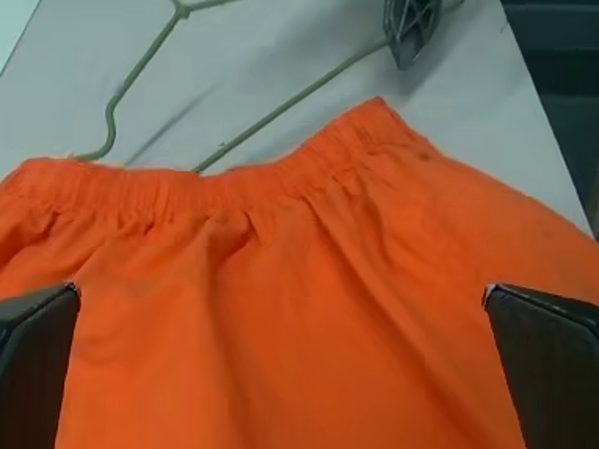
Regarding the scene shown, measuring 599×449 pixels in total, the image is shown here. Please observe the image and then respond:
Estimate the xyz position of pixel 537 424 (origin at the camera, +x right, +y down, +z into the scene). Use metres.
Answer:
(0.035, 0.030, 0.093)

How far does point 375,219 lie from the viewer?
29.0cm

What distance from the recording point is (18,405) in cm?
7.0

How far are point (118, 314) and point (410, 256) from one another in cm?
12.7

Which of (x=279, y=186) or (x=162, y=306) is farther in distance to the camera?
(x=279, y=186)

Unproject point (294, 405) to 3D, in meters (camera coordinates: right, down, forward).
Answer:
(-0.002, 0.069, 0.233)

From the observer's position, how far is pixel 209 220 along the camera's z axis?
11.81 inches

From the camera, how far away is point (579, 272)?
249 mm

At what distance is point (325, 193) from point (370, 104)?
5.7 cm

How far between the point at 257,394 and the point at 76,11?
0.418 metres

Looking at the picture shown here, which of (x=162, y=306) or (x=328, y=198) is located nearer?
(x=162, y=306)

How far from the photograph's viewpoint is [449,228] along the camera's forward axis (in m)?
0.271

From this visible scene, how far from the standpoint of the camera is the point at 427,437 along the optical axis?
0.724 feet

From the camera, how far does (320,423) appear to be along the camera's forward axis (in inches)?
8.95

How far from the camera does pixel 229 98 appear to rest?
40.4 centimetres

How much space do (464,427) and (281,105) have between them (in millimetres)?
234

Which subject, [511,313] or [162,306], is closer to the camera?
[511,313]
